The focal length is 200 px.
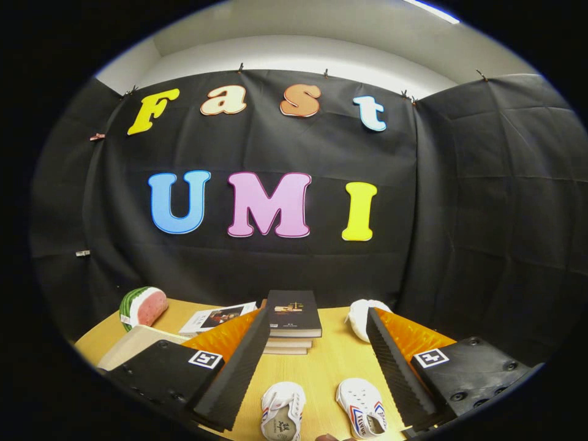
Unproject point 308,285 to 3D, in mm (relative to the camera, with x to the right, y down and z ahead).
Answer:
(62, 357, 913)

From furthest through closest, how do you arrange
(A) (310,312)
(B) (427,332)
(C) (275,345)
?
(A) (310,312) → (C) (275,345) → (B) (427,332)

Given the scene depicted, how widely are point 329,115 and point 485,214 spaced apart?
931mm

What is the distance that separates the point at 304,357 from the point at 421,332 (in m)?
0.516

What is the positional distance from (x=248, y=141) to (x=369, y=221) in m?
0.727

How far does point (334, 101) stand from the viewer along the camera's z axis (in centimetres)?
89.5

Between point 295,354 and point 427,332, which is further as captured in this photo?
point 295,354

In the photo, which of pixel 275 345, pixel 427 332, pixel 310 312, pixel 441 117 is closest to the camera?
pixel 427 332

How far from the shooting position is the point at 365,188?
0.931 m

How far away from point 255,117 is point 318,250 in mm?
797

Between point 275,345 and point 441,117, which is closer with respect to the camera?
point 275,345

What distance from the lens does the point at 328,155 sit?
90.2 cm

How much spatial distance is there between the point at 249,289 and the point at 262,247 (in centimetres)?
24.3

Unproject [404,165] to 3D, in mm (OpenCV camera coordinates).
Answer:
(601, -364, 957)

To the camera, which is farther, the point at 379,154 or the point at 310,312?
the point at 379,154

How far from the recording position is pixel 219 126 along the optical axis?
83.5 centimetres

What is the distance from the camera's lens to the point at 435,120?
0.816 meters

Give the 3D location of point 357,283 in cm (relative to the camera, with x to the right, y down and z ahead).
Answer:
(31.8, 37.3, 94.4)

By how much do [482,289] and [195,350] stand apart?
0.998 m

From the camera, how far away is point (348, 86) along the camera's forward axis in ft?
2.973

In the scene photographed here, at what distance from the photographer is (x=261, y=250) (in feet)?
2.900

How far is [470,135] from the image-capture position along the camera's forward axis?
598 millimetres

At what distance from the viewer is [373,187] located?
0.937 m
